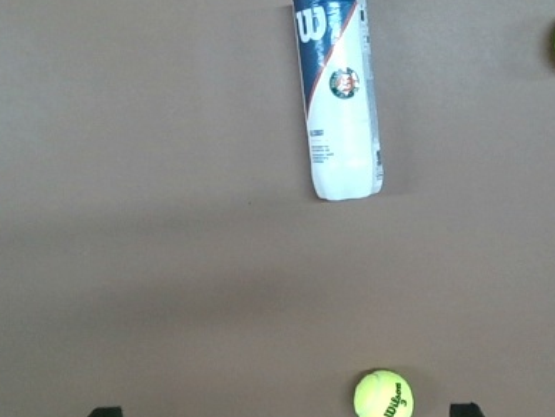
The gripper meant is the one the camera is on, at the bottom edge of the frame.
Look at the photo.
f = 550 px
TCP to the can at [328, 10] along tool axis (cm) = 38.6
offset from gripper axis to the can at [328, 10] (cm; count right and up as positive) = (1.9, 20.8)
